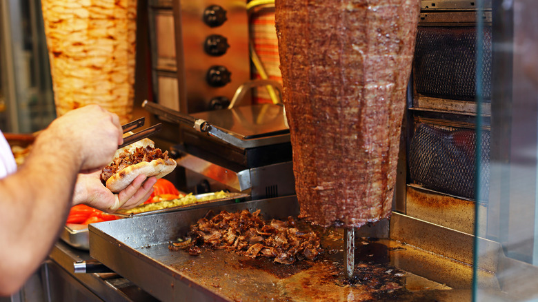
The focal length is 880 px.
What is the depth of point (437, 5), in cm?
163.5
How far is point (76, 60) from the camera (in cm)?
229.8
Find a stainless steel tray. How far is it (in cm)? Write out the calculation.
Position in the image: (82, 231)
Endpoints: (60, 238), (246, 194)
Apparent size = √((246 − 60)² + (238 − 194)²) = 191 px
Real size ≈ 43.5 cm
Depth = focal length × real size ÷ apparent size = 880 × 43.5 ÷ 191 = 200.4 cm
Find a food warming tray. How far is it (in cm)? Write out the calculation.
Position in the image: (260, 276)
Endpoints: (92, 248), (467, 289)
Apparent size = √((467 − 92)² + (289 − 248)²) = 377 px
Real size ≈ 71.8 cm
Depth = focal length × real size ÷ apparent size = 880 × 71.8 ÷ 377 = 167.6 cm
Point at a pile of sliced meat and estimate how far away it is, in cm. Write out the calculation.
Position in the image: (252, 237)
Endpoints: (170, 244), (319, 245)
Apparent size = √((319 − 170)² + (245 − 244)²) = 149 px
Real size ≈ 30.6 cm
Depth = focal length × real size ÷ apparent size = 880 × 30.6 ÷ 149 = 180.7 cm
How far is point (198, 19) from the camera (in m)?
2.512
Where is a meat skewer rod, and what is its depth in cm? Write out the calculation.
Position in the image: (349, 252)
Endpoints: (349, 227), (349, 279)
Apparent size = 279 − 227 = 52 px
Real size ≈ 9.4 cm
Depth = focal length × real size ÷ apparent size = 880 × 9.4 ÷ 52 = 159.1 cm
